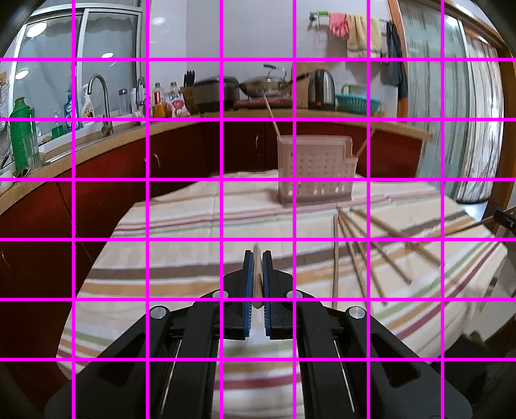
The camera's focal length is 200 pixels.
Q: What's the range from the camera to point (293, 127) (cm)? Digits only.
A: 80.8
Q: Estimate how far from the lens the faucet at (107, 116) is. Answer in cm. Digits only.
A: 78.5
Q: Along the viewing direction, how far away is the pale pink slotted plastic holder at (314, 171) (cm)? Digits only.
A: 39.8
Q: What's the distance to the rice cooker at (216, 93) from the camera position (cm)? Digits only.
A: 99.2
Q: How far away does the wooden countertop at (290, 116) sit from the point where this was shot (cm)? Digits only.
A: 78.1
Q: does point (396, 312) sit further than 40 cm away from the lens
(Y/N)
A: N.
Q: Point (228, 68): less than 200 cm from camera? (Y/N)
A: Y.
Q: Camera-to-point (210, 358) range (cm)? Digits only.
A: 4.4
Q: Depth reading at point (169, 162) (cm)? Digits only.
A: 80.8
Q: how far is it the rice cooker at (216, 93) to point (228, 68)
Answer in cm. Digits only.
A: 50.9
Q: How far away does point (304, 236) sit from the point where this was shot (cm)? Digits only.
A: 34.6
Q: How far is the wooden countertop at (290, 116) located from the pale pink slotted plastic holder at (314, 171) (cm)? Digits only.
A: 49.8
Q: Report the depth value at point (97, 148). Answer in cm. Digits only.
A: 46.2
